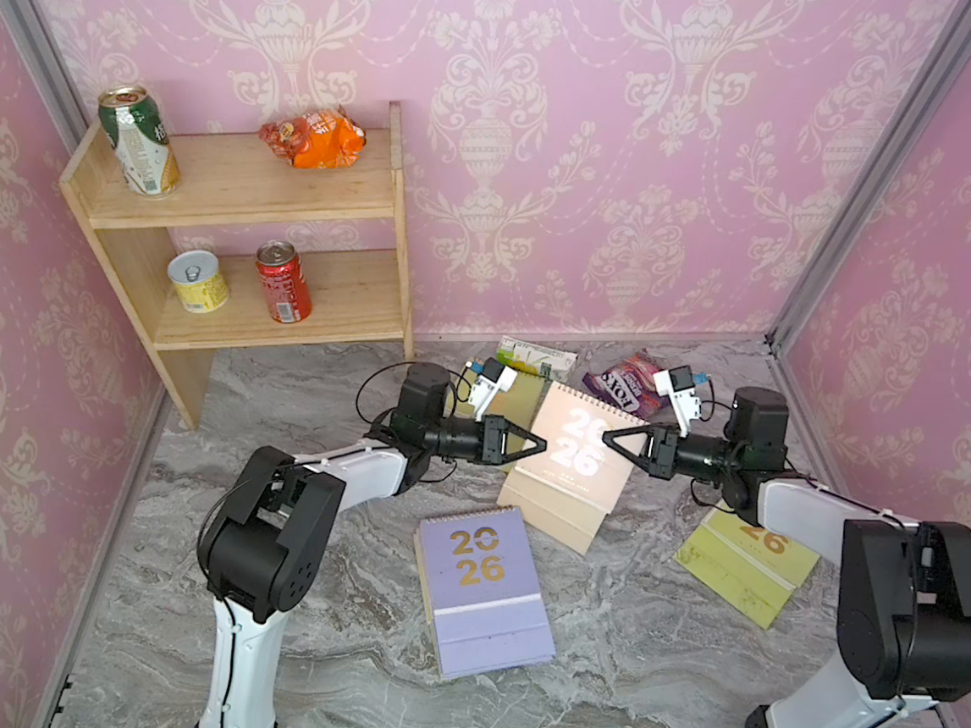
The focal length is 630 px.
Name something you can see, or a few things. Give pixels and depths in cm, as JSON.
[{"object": "green and white can", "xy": [131, 120], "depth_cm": 71.1}, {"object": "red soda can", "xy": [285, 279], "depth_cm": 88.3}, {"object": "yellow tin can", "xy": [197, 277], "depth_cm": 93.8}, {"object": "orange snack bag", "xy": [332, 139], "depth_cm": 77.9}, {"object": "wooden two-tier shelf", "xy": [223, 181], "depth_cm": 82.1}]
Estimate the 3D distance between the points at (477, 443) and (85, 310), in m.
0.641
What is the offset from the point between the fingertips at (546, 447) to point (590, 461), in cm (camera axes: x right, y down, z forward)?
6.1, 2.0, -0.3
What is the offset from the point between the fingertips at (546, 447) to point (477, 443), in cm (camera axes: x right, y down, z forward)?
-9.9, -0.9, -4.0
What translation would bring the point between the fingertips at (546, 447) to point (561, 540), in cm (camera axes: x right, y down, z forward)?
2.8, 13.9, 3.6
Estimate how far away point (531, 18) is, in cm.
82.1
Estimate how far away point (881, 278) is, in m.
0.987
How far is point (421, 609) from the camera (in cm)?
89.4
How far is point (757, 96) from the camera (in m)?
0.891
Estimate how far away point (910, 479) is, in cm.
93.1
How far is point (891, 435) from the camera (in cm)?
97.0
